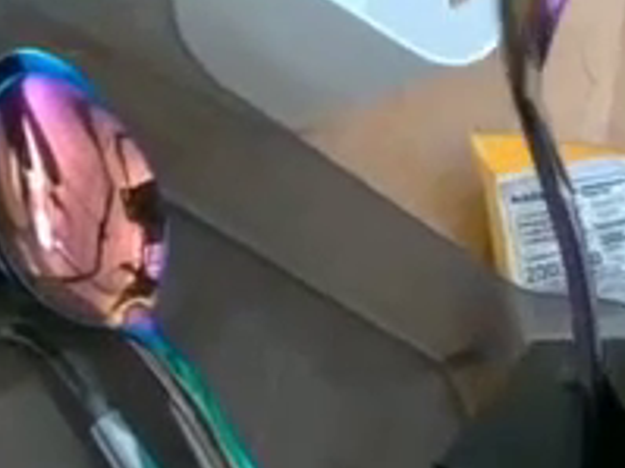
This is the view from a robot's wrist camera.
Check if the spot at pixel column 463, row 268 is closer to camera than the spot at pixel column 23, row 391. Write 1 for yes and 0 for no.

0

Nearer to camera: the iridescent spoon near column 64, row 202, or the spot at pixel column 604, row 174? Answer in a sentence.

The iridescent spoon near column 64, row 202 is nearer.

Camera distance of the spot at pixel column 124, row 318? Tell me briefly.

Estimated at 25.9 centimeters.

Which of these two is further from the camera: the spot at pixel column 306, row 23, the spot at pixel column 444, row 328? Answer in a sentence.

The more distant is the spot at pixel column 444, row 328.

